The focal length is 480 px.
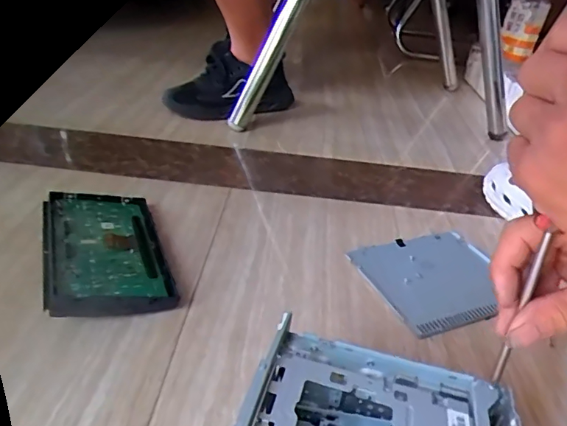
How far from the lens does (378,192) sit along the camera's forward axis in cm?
74.7

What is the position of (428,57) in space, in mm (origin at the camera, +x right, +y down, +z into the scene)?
(457, -487, 1501)

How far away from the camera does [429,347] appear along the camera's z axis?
1.582 feet

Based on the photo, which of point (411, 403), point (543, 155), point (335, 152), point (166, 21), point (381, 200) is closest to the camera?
point (543, 155)

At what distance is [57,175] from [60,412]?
0.36 m

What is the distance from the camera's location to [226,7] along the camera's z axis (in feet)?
2.54

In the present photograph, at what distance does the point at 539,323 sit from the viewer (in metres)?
0.27

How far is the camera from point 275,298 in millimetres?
520

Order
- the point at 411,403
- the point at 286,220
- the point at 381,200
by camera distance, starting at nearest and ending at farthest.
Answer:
the point at 411,403 < the point at 286,220 < the point at 381,200

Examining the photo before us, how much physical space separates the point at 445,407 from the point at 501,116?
78.2 centimetres

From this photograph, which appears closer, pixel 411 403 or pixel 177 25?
pixel 411 403

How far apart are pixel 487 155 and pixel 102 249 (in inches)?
31.08

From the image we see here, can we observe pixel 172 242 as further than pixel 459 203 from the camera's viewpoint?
No

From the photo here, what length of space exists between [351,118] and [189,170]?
407mm

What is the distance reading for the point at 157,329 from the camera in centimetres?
46.6

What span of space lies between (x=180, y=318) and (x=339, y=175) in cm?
39.3

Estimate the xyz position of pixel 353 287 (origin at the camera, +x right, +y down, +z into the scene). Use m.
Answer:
(0.081, 0.086, 0.552)

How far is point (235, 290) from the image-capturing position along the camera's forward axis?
52.7 cm

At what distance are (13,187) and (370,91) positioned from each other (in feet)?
2.73

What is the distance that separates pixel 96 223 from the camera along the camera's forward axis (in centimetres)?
54.0

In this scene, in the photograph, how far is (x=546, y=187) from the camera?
0.706 feet

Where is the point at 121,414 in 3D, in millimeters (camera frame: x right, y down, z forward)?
(-131, 162, 384)
